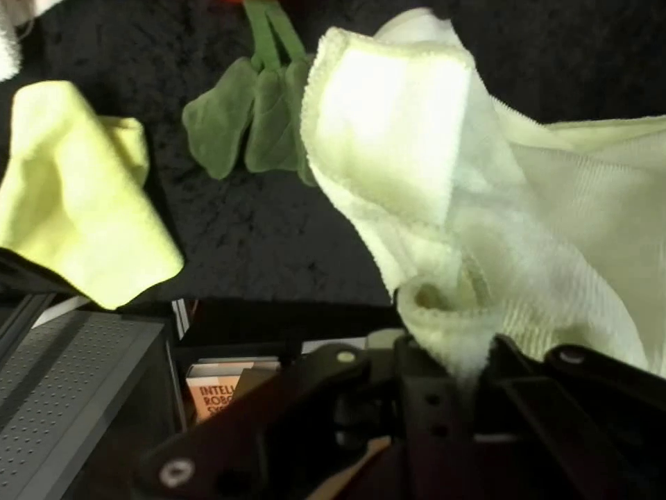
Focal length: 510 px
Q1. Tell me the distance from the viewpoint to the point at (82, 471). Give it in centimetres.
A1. 106.5

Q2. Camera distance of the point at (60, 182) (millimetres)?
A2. 360

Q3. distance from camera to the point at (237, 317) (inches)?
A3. 43.5

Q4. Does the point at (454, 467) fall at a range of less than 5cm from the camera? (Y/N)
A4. N

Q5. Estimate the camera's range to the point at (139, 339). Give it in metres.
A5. 1.415

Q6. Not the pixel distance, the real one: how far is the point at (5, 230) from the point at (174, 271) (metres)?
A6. 0.125

